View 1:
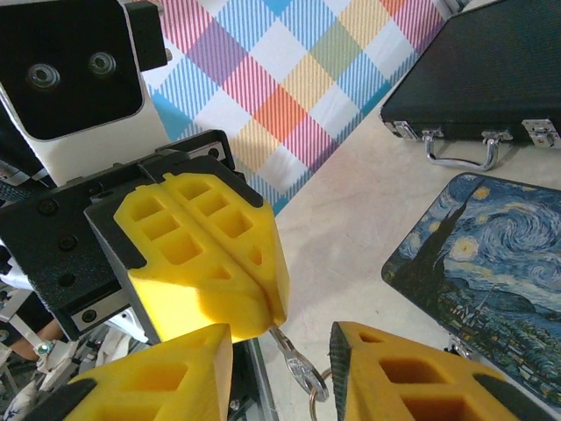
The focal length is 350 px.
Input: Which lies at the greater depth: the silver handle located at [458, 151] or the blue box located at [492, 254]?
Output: The silver handle sits farther back.
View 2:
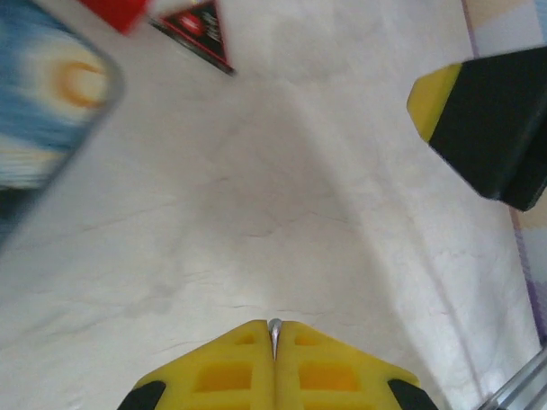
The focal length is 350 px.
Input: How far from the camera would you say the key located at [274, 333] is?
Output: It's 8.3 centimeters away.
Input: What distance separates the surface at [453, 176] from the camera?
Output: Close to 45.4 centimeters.
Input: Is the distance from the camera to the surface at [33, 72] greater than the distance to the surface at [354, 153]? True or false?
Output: false
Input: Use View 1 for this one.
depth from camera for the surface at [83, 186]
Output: Somewhere near 12.7 centimeters.
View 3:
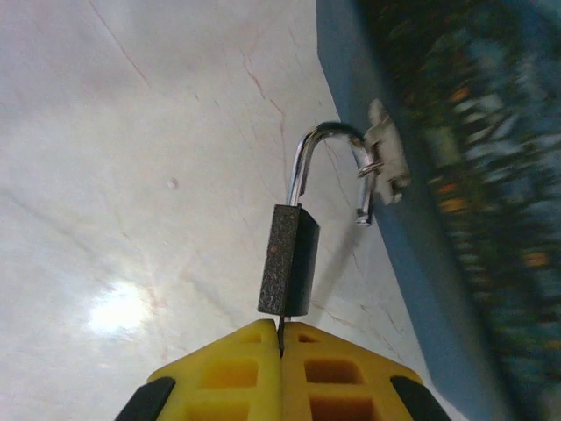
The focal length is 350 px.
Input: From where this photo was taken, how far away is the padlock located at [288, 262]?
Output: Roughly 8.7 centimeters.
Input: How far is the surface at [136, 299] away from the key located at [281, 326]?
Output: The distance is about 9.3 centimeters.
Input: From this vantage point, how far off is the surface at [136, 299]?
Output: The depth is 15.2 centimeters.
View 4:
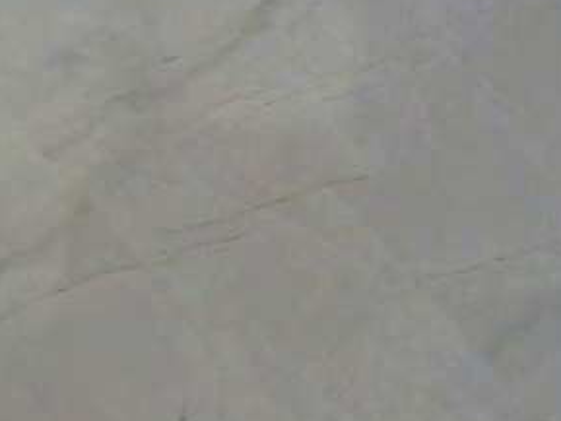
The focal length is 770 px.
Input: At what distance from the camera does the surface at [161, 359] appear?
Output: 20.6 centimeters from the camera.
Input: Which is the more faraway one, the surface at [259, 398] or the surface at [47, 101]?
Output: Probably the surface at [47, 101].
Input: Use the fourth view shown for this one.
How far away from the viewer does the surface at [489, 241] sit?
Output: Depth: 22.2 centimeters.
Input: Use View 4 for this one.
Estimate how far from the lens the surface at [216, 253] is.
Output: Its depth is about 21.8 centimeters.
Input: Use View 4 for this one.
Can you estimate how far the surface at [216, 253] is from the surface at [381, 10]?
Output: It's about 9.3 centimeters.
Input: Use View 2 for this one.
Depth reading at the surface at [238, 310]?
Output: Approximately 24.6 centimeters.
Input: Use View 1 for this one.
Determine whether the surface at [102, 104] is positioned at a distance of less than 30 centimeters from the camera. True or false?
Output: true
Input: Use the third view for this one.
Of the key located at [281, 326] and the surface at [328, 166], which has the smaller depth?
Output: That would be the key located at [281, 326].
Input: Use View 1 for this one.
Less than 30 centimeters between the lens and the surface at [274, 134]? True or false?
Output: false
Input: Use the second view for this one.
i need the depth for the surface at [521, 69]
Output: The depth is 12.8 centimeters.
